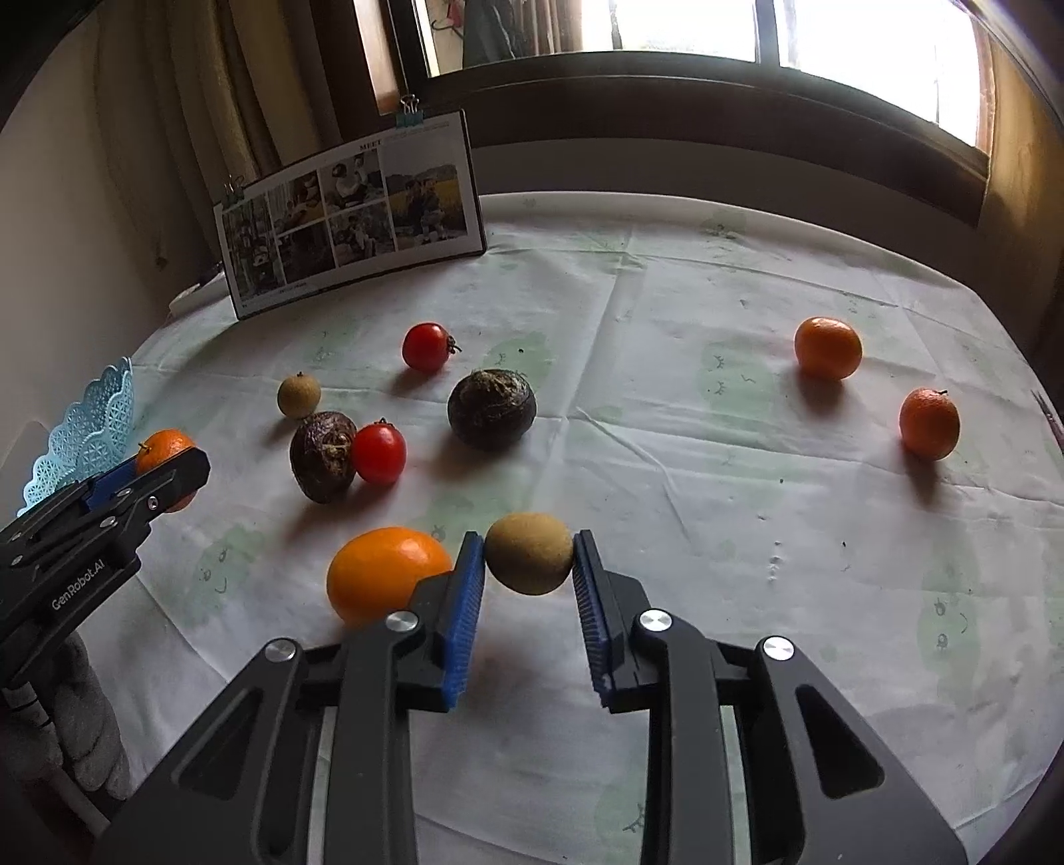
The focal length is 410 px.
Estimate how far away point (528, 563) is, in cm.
10.9
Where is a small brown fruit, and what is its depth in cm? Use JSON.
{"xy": [528, 560], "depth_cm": 10.9}
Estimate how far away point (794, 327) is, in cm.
21.6
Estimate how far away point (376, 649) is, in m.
0.07
